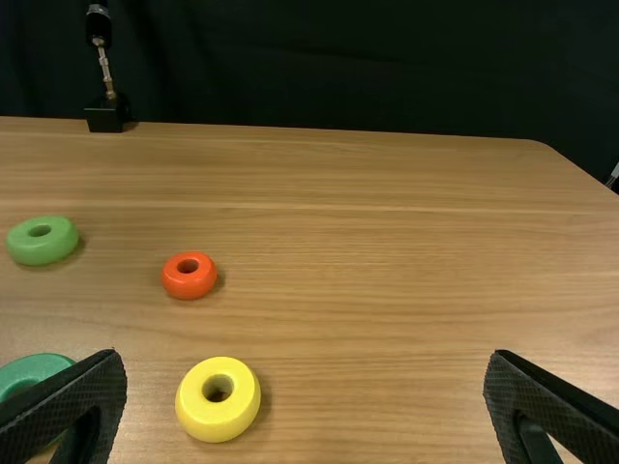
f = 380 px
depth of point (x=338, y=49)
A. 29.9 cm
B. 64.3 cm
B
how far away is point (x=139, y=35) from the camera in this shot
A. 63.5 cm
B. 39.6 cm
A
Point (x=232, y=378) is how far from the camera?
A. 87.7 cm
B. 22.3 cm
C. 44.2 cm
B
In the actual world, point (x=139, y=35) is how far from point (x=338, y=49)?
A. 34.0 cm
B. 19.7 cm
A
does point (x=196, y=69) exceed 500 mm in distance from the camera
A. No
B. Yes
B
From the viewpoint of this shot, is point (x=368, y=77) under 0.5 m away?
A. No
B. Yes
A
